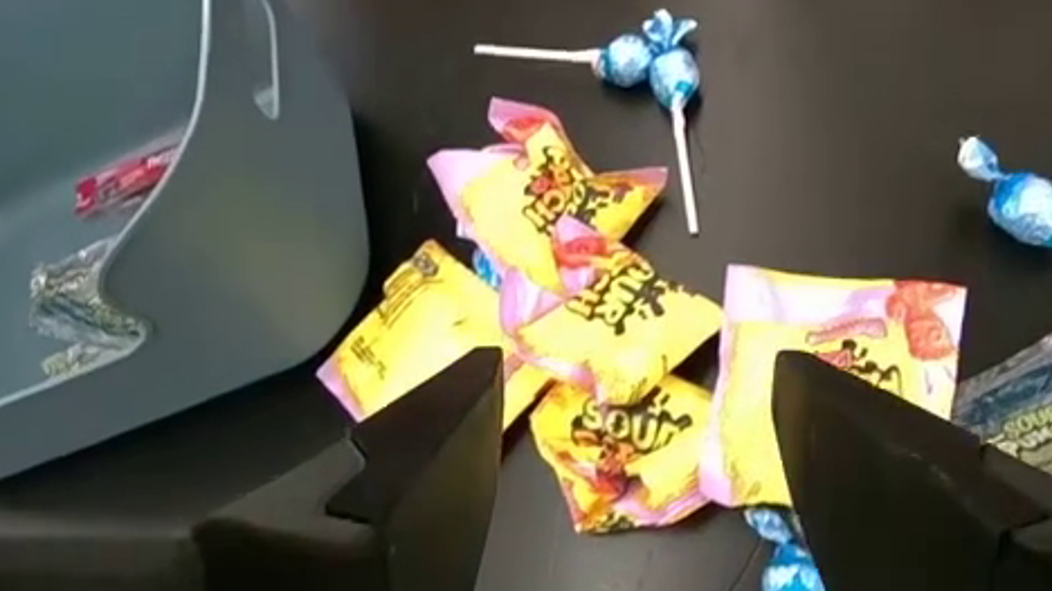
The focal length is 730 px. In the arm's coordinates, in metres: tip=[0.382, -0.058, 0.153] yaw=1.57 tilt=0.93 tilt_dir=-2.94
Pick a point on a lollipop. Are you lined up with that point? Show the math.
Lollipop: pixel (1028, 207)
Spot straight below the gripper: (729, 552)
Error right in the picture ≈ 0.105 m
Error up in the picture ≈ 0.091 m
Picture right, in the arm's axes = (cos(yaw), sin(yaw)) = (cos(1.57), sin(1.57)) = (0.001, 1.000)
Picture up, in the arm's axes = (-sin(yaw), cos(yaw)) = (-1.000, 0.001)
Move = error right × picture right + error up × picture up = 0.105 × (0.001, 1.000) + 0.091 × (-1.000, 0.001) = (-0.091, 0.105) m
Goal = tip + move = (0.382, -0.058) + (-0.091, 0.105) = (0.291, 0.047) m
Distance to move = √((-0.091)² + 0.105²) = 0.139 m
Lined up (within 0.02 m)? 0.139 ≥ 0.02, so no
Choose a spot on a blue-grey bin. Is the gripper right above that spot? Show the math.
Blue-grey bin: pixel (79, 37)
Spot straight below the gripper: (729, 552)
Error right in the picture ≈ -0.255 m
Error up in the picture ≈ 0.216 m
Picture right, in the arm's axes = (cos(yaw), sin(yaw)) = (cos(1.57), sin(1.57)) = (0.001, 1.000)
Picture up, in the arm's axes = (-sin(yaw), cos(yaw)) = (-1.000, 0.001)
Move = error right × picture right + error up × picture up = -0.255 × (0.001, 1.000) + 0.216 × (-1.000, 0.001) = (-0.216, -0.255) m
Goal = tip + move = (0.382, -0.058) + (-0.216, -0.255) = (0.166, -0.313) m
Distance to move = √((-0.216)² + (-0.255)²) = 0.334 m
Lined up (within 0.02 m)? 0.334 ≥ 0.02, so no
